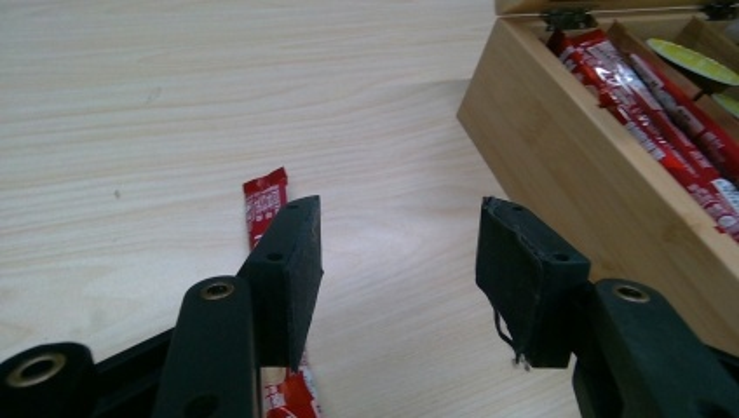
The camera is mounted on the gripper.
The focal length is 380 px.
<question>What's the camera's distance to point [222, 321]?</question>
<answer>2.4 inches from the camera.</answer>
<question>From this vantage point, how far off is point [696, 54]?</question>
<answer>Somewhere near 8.6 inches.</answer>
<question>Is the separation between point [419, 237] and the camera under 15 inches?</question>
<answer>Yes.</answer>
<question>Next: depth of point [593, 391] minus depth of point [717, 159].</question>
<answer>Just about -4.3 inches.</answer>
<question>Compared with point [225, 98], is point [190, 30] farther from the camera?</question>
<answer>Yes.</answer>
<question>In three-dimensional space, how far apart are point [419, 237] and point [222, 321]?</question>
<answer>Looks like 6.1 inches.</answer>
